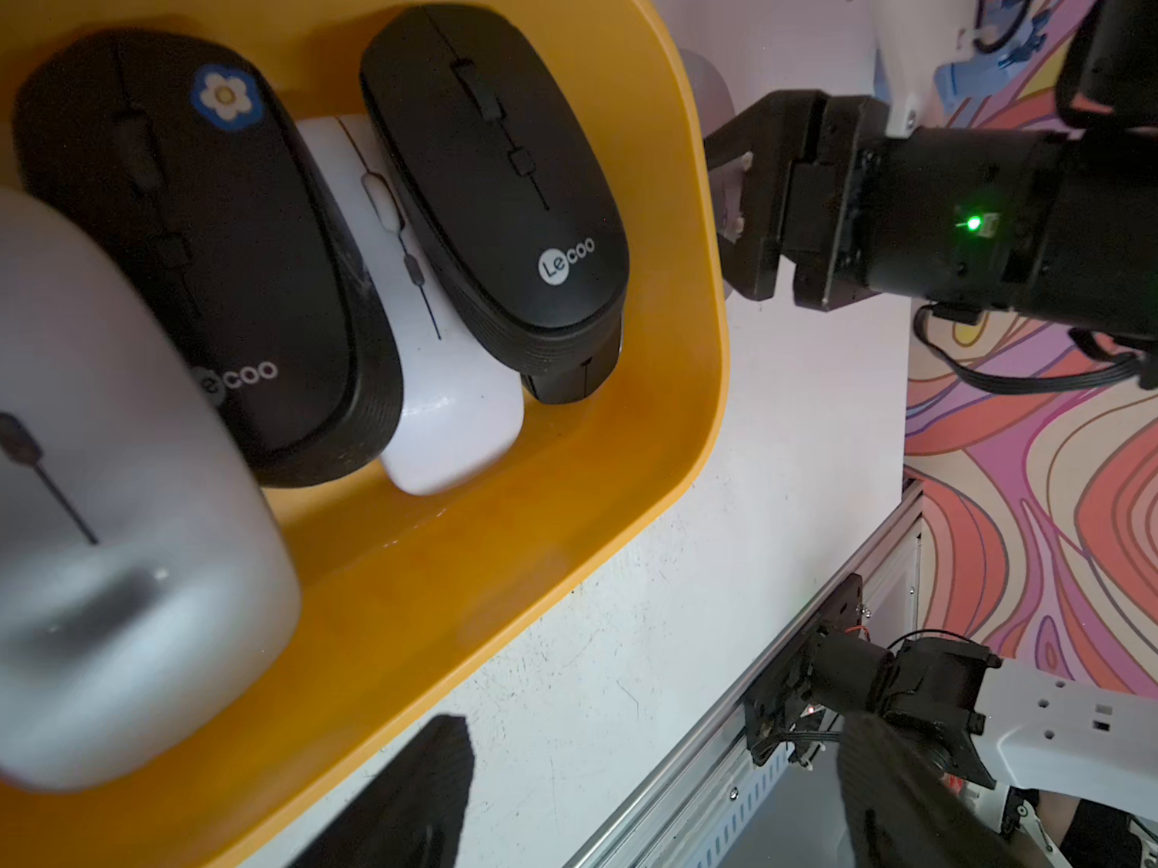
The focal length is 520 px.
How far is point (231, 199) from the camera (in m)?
0.113
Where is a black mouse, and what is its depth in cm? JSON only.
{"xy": [158, 142], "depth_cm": 10.8}
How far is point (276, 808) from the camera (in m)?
0.114
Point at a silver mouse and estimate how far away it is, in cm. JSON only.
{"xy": [107, 588], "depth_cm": 9.3}
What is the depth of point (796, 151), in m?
0.190
